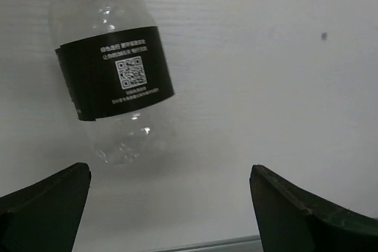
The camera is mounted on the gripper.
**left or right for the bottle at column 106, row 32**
left

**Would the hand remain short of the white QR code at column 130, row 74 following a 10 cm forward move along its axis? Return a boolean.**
false

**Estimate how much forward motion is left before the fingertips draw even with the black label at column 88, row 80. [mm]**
40

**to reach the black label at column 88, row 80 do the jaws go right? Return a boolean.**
false

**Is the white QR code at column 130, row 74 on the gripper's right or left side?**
left

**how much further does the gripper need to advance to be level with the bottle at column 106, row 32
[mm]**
54

